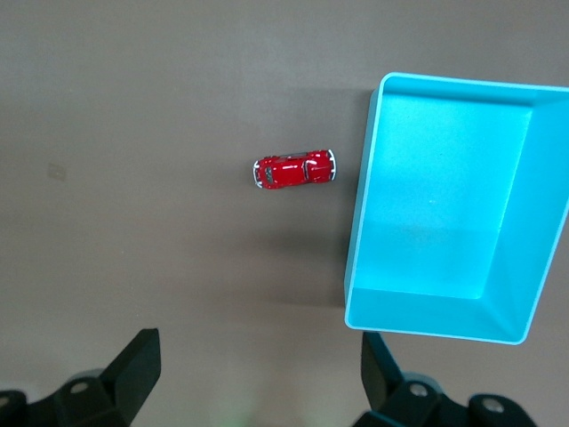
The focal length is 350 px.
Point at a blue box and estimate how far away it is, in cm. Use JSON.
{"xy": [460, 213], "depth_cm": 51.3}
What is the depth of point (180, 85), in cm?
48.1
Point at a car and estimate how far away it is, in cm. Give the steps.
Location: (276, 173)
Opposite edges: (253, 175), (335, 164)
Apparent span = √((335 - 253)² + (175 - 164)²) = 83 px
Real span ≈ 11.7 cm
Depth = focal length · real span / apparent span = 350 · 11.7 / 83 = 49.3 cm
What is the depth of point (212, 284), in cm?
56.0
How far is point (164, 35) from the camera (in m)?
0.464
